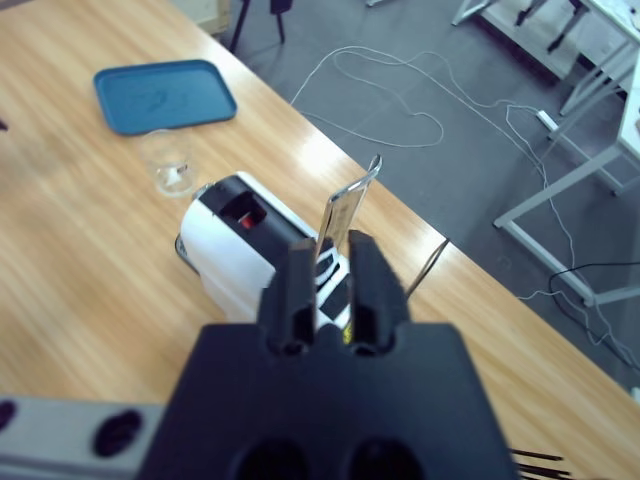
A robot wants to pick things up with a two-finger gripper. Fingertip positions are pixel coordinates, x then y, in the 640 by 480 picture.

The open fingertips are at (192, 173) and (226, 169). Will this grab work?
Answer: No

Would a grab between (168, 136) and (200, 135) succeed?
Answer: No

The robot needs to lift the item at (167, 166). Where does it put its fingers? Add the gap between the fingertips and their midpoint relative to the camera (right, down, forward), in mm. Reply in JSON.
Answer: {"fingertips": [[172, 156], [209, 160]], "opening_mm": 57, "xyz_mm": [-233, -163, 504]}

